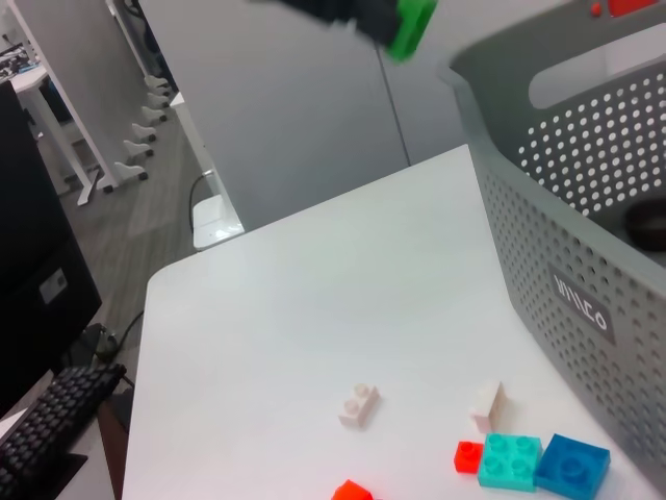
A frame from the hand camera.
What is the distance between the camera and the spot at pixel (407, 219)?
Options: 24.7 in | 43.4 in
24.7 in
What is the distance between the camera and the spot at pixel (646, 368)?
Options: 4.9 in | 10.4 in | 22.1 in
10.4 in
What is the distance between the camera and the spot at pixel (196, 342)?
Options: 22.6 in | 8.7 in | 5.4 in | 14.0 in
22.6 in
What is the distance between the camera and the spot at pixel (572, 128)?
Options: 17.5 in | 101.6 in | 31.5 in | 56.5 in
17.5 in
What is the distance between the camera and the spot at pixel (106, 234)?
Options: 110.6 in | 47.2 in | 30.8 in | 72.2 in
110.6 in
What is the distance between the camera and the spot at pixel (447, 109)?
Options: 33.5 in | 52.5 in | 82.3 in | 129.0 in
33.5 in
